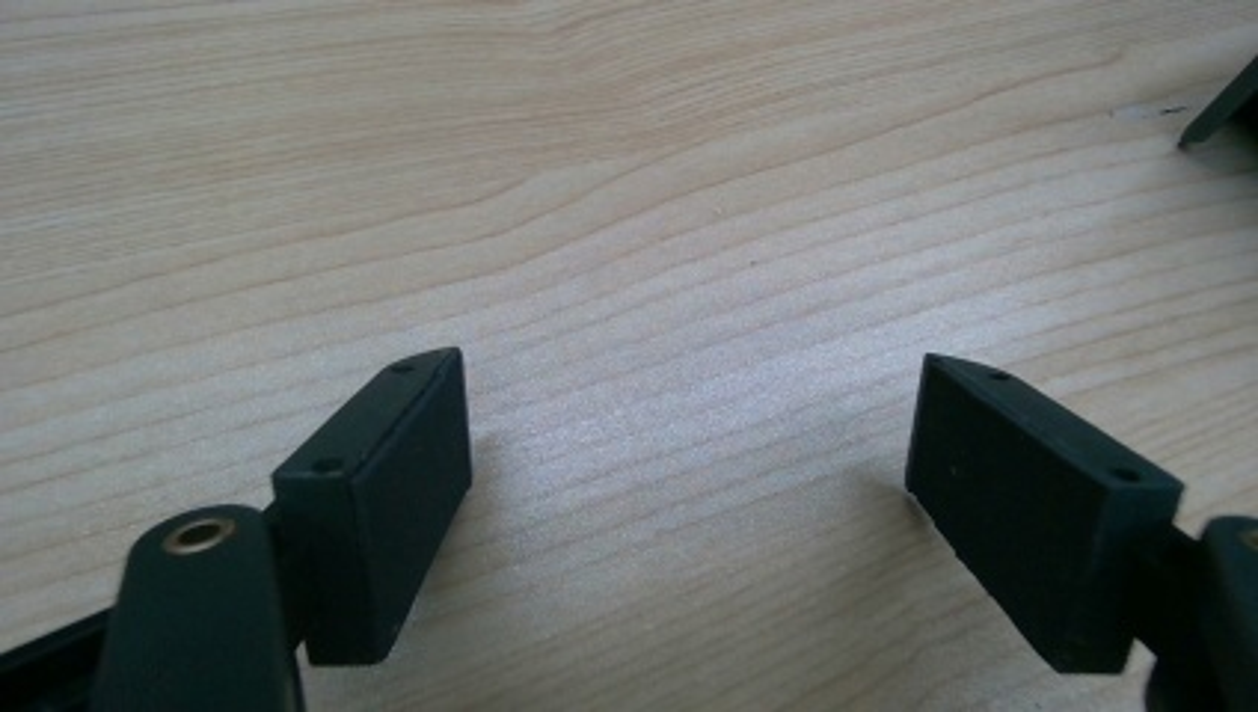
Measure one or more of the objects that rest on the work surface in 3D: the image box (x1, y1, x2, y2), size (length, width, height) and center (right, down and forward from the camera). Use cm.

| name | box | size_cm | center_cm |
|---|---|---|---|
| black plastic part | [270, 350, 472, 665] | [4.3, 1.3, 3.8] | [-3.2, 1.9, 8.9] |
| black plastic part | [908, 356, 1184, 673] | [4.4, 1.1, 4.0] | [5.4, 2.0, 9.0] |

